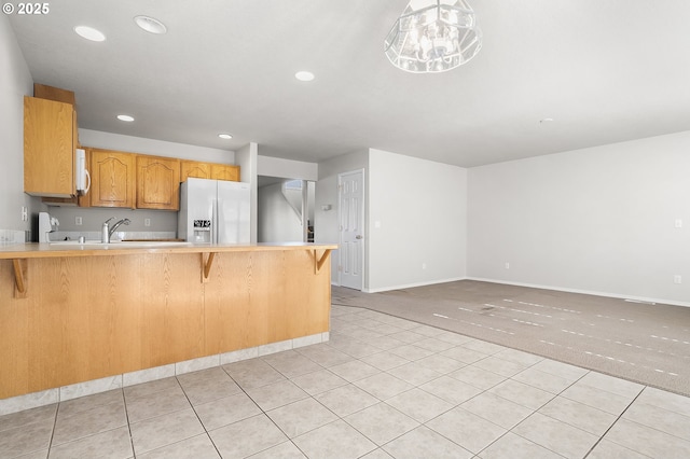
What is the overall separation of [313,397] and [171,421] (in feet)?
2.66

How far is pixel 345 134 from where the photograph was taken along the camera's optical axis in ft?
16.9

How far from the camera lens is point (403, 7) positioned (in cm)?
221

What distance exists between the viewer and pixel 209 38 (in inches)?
102

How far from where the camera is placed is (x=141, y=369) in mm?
2332

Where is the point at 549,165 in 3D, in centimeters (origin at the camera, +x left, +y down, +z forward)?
(-392, -123, 641)

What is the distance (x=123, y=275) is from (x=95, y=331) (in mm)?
382

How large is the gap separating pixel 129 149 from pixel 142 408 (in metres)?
4.49

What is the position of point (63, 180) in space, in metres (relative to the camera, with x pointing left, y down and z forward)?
(2.56, -0.44, 3.03)

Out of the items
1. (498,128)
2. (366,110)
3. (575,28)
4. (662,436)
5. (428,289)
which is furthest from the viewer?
(428,289)

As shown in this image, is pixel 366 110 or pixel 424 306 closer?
pixel 366 110

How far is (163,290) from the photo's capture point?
2422 millimetres

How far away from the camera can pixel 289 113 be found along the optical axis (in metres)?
4.24

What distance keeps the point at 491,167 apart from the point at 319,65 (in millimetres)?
5613

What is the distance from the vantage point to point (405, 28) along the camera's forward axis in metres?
2.04

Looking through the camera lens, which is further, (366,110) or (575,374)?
(366,110)

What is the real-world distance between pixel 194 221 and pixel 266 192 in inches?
210

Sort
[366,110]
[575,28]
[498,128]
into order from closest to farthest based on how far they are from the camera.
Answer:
[575,28], [366,110], [498,128]

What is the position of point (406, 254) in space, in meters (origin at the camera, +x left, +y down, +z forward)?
(-1.23, 0.50, 6.65)

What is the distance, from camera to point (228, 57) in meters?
2.88

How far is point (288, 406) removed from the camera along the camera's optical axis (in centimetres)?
203

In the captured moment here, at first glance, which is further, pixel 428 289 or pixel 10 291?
pixel 428 289

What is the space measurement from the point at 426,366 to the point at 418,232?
4.44m
